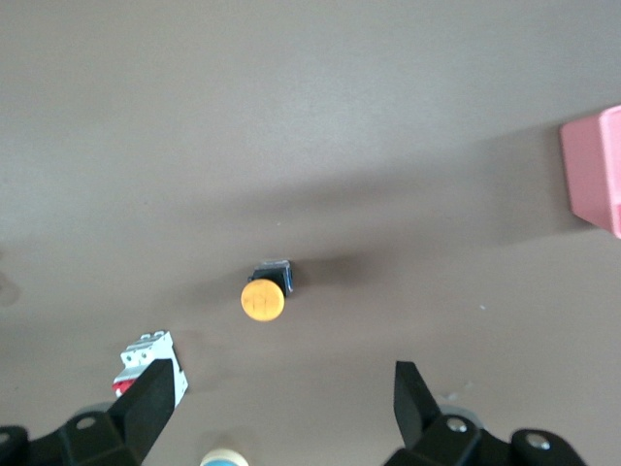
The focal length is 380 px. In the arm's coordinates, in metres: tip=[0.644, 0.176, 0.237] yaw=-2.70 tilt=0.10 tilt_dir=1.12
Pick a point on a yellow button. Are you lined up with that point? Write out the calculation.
Yellow button: at (262, 295)
Going straight down, the gripper lands at: (318, 249)
Gap right in the picture ≈ -0.046 m
Gap up in the picture ≈ -0.026 m
Picture right, in the arm's axes = (cos(yaw), sin(yaw)) = (cos(-2.70), sin(-2.70)) = (-0.904, -0.427)
Picture up, in the arm's axes = (-sin(yaw), cos(yaw)) = (0.427, -0.904)
Move = gap right · picture right + gap up · picture up = -0.046 · (-0.904, -0.427) + (-0.026) · (0.427, -0.904) = (0.030, 0.043) m
Goal = tip + move = (0.644, 0.176) + (0.030, 0.043) = (0.674, 0.219) m
Length of the move = √(0.030² + 0.043²) = 0.052 m
Lined up (within 0.02 m)? 0.052 ≥ 0.02, so no
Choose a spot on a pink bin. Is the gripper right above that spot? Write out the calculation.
Pink bin: at (592, 138)
Going straight down, the gripper lands at: (318, 249)
Gap right in the picture ≈ 0.234 m
Gap up in the picture ≈ 0.108 m
Picture right, in the arm's axes = (cos(yaw), sin(yaw)) = (cos(-2.70), sin(-2.70)) = (-0.904, -0.427)
Picture up, in the arm's axes = (-sin(yaw), cos(yaw)) = (0.427, -0.904)
Move = gap right · picture right + gap up · picture up = 0.234 · (-0.904, -0.427) + 0.108 · (0.427, -0.904) = (-0.165, -0.198) m
Goal = tip + move = (0.644, 0.176) + (-0.165, -0.198) = (0.479, -0.022) m
Length of the move = √((-0.165)² + (-0.198)²) = 0.258 m
Lined up (within 0.02 m)? 0.258 ≥ 0.02, so no
